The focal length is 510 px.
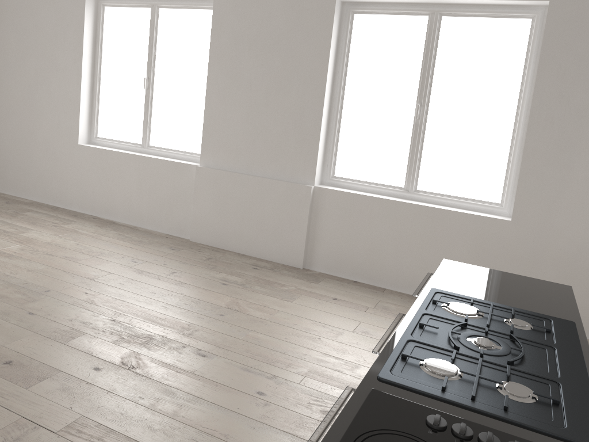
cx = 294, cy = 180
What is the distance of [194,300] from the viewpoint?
3.93m

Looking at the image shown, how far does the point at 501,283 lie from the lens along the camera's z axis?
225 centimetres

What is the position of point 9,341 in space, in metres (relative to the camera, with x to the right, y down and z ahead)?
(-1.69, 0.96, 3.02)

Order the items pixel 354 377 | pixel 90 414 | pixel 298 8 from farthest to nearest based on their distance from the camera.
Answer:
1. pixel 298 8
2. pixel 354 377
3. pixel 90 414

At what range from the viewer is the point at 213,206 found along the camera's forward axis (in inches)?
212

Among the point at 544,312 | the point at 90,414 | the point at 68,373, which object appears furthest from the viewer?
the point at 68,373

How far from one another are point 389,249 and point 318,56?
192 cm

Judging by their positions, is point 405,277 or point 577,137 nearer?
point 577,137

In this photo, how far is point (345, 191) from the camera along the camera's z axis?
15.8 ft

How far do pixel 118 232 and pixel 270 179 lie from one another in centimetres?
185

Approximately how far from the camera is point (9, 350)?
115 inches

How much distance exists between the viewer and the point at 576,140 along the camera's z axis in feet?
13.1

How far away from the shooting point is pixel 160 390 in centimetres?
269

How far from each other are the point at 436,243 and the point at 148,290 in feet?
8.12

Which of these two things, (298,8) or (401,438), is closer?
(401,438)

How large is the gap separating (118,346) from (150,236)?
2520 mm

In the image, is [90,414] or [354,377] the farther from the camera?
[354,377]

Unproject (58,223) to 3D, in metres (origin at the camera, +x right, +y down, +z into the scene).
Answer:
(-2.62, 0.48, 5.63)

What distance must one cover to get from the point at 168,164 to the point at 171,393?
3324 millimetres

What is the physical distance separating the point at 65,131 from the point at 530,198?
207 inches

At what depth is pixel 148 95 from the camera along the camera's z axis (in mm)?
5886

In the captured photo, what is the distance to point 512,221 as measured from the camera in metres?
4.22

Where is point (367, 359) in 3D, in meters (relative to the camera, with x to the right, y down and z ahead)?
(0.47, 1.16, 3.29)
